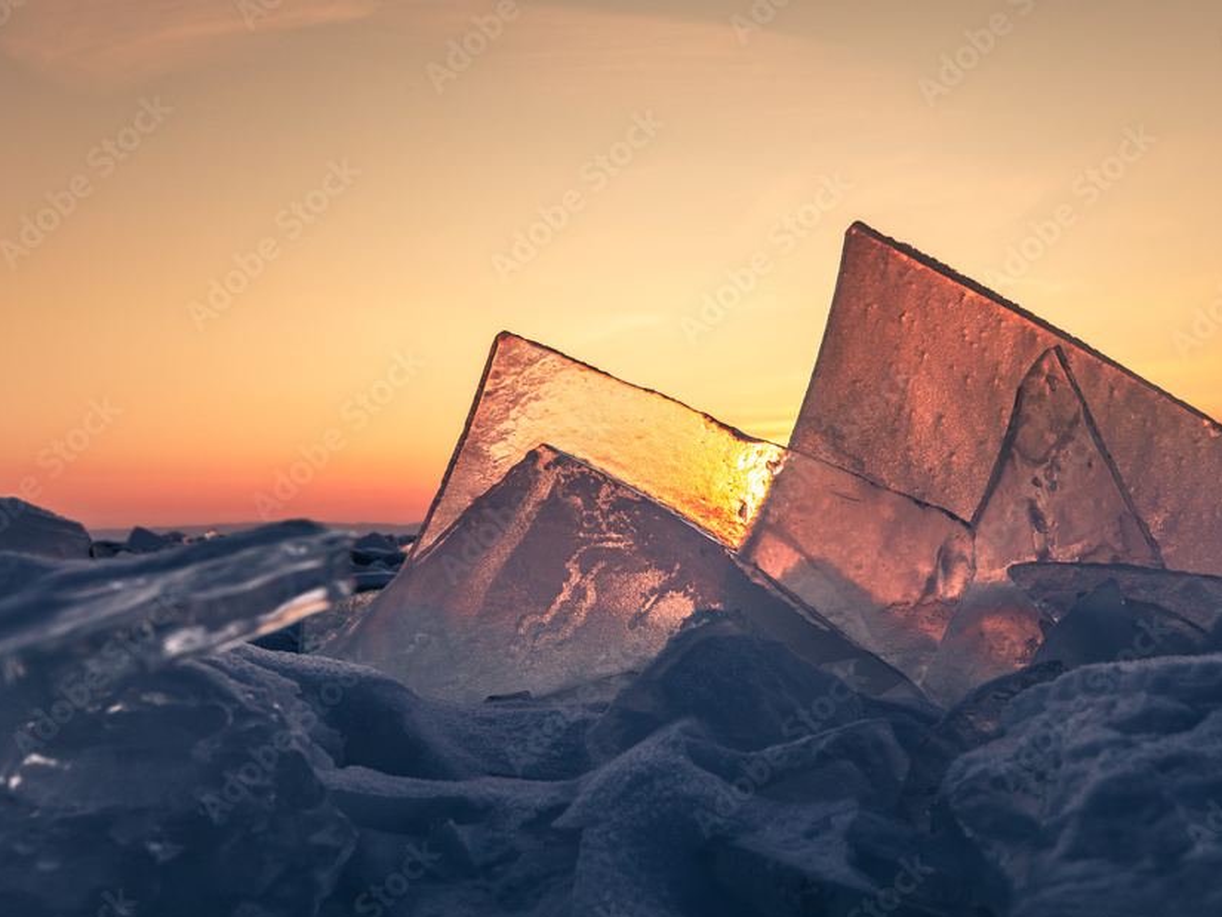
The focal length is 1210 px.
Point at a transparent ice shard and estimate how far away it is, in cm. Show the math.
Location: (568, 593)
Edge pixels: (323, 651), (892, 668)
Size in pixels = sqrt((892 - 323)^2 + (668 - 651)^2) = 569 px
Real size: about 60.0 cm
Depth = focal length * real size / size in pixels = 1210 * 60.0 / 569 = 127.6 cm
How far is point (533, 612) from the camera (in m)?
1.267
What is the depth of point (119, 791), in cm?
81.4
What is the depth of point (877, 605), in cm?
134.6
